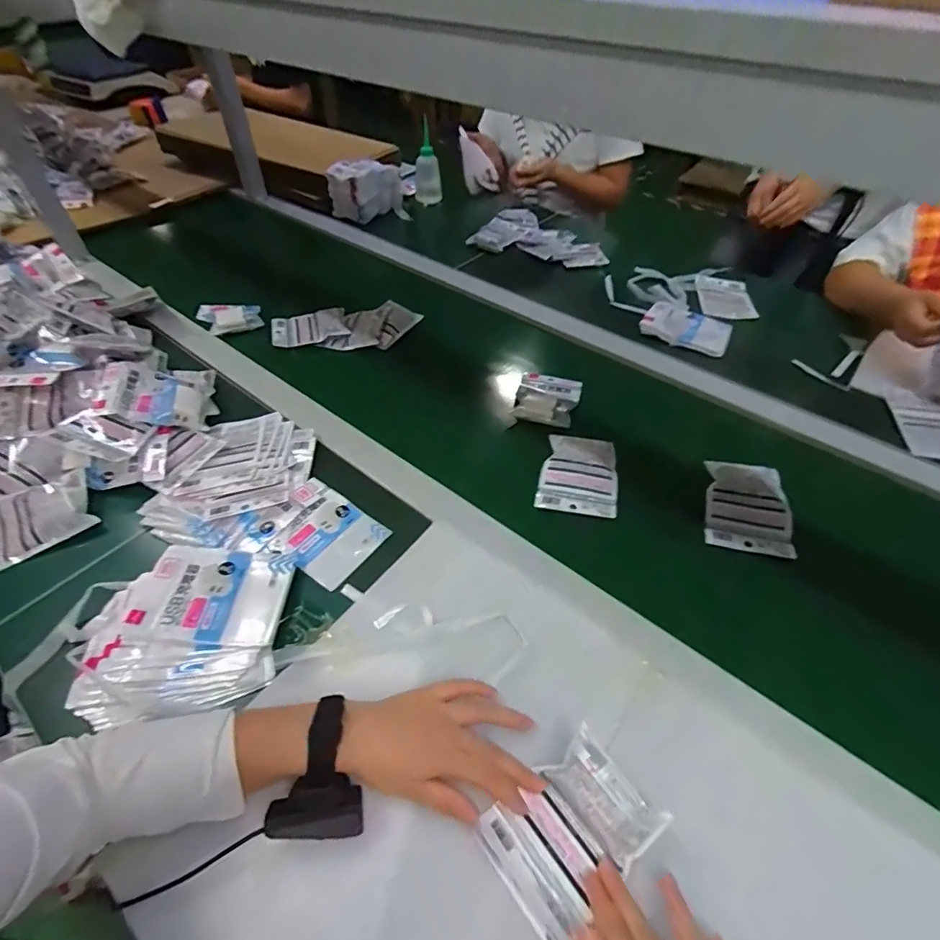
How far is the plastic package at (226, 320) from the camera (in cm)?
89.5
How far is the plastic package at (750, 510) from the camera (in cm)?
62.6
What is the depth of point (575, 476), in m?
0.641
